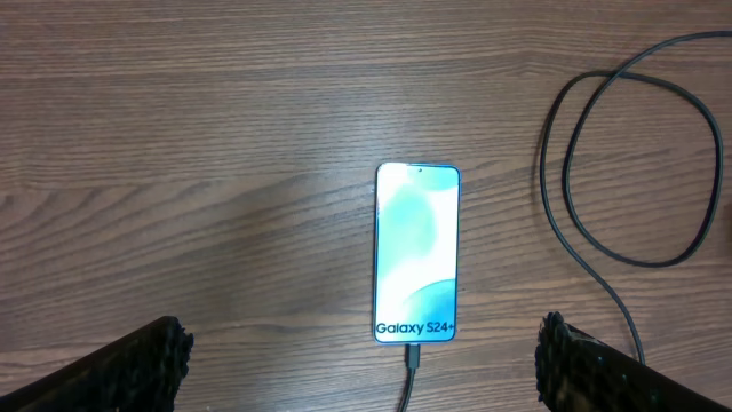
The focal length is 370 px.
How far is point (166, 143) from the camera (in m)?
0.305
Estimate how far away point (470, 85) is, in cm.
34.4
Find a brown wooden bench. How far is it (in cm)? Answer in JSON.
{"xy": [172, 136], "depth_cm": 30.6}
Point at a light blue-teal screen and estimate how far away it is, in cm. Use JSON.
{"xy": [418, 252], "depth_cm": 32.9}
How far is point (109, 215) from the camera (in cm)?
29.9
